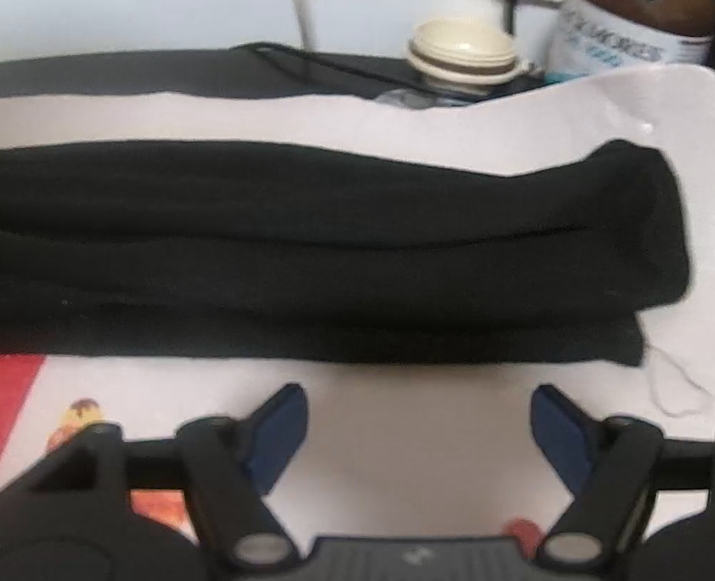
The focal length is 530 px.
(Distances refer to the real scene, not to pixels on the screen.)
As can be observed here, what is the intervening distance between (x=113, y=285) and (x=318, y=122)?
0.168 metres

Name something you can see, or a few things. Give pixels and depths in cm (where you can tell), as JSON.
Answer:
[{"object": "brown jar", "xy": [638, 0], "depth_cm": 22.0}, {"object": "loose thread", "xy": [681, 390]}, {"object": "cream lidded dish", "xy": [464, 53], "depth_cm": 33.4}, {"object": "garment", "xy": [269, 248], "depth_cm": 22.8}]

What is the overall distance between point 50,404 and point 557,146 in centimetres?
29.9

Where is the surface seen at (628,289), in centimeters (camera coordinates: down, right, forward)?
(0.0, 11.9, 21.0)

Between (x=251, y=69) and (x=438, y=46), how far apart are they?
15.1 cm

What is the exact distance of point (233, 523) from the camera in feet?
0.208

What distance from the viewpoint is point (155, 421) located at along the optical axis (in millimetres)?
207

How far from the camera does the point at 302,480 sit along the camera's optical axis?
192 mm

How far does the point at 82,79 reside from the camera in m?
0.400

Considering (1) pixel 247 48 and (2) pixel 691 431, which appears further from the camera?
(1) pixel 247 48

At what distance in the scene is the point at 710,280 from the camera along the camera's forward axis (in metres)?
0.224

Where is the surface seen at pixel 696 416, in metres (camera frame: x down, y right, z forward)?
(0.058, 0.150, 0.196)

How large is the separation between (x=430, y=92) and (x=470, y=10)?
0.085 metres

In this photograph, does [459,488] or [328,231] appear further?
[328,231]

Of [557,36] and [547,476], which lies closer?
[547,476]

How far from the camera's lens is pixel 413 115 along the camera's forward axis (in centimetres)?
32.5

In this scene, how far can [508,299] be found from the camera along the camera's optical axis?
21.2 cm

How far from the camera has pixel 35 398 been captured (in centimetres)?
21.2
